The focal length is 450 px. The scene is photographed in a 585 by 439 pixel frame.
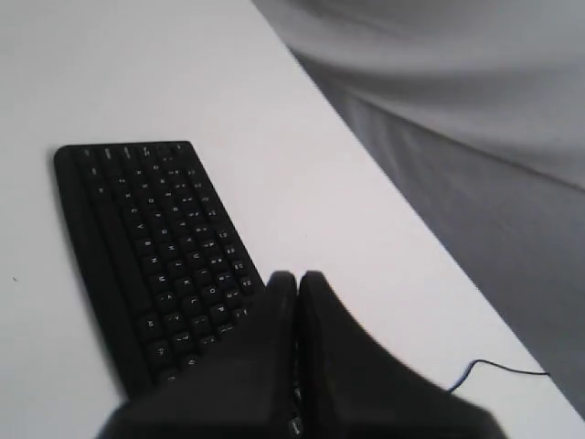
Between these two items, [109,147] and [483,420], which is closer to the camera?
[483,420]

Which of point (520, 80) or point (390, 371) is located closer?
point (390, 371)

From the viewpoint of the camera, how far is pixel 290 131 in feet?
2.201

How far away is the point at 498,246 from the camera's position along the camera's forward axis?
111.4cm

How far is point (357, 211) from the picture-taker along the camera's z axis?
61.6 cm

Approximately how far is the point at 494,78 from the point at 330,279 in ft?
2.528

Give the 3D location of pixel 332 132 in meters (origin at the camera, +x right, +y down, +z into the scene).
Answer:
(0.066, -0.111, 0.727)

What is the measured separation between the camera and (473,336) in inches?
21.90

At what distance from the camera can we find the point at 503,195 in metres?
1.086

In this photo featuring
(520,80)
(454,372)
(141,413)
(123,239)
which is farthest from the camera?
(520,80)

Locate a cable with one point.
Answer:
(481, 360)

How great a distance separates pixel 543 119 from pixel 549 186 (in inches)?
5.85

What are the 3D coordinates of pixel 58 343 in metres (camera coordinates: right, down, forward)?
(-0.173, 0.106, 0.339)

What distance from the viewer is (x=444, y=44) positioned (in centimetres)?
109.2

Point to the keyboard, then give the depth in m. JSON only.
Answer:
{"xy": [155, 238], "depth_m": 0.413}

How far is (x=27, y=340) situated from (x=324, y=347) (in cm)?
33.1

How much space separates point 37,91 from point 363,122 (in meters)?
0.958

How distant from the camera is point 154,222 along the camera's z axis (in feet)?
1.391

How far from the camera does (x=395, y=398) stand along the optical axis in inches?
2.37
